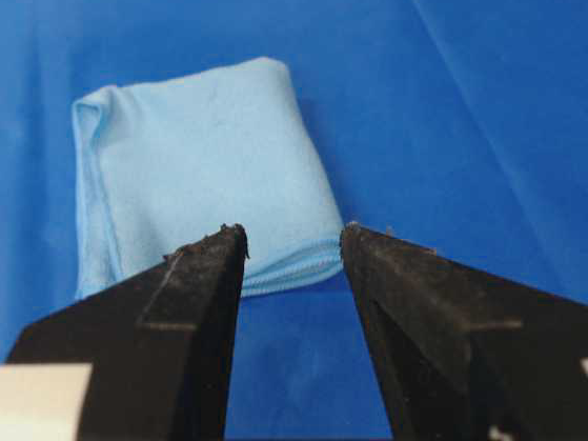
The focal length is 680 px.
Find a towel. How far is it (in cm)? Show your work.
Location: (196, 168)
Endpoints: (77, 180), (326, 176)
Size in the image = √((326 - 77)² + (180 - 176)²) = 249 px
Real size ≈ 14.2 cm
Distance from the camera = focal length × real size / size in the image = 680 × 14.2 / 249 = 38.8 cm
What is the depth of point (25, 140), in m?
0.425
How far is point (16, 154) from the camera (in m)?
0.418
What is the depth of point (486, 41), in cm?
47.8
